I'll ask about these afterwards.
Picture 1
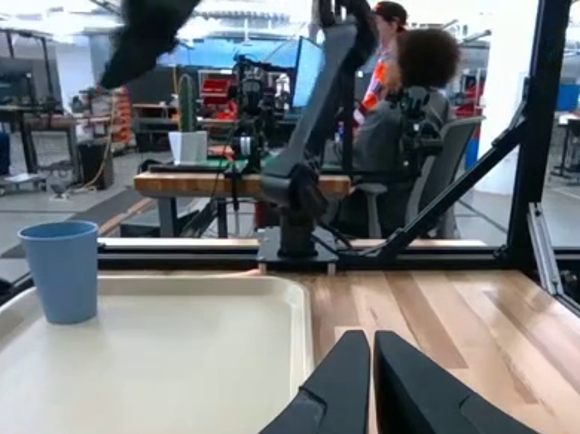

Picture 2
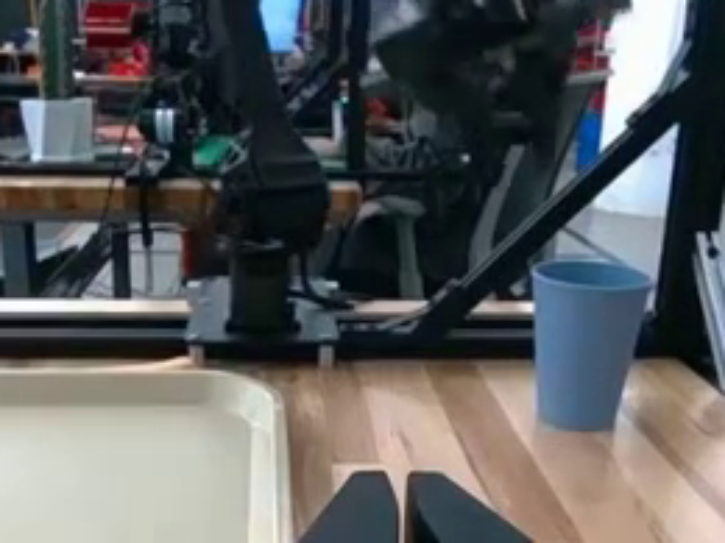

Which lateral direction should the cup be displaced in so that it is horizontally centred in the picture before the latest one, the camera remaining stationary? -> right
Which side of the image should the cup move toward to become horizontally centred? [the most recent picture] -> left
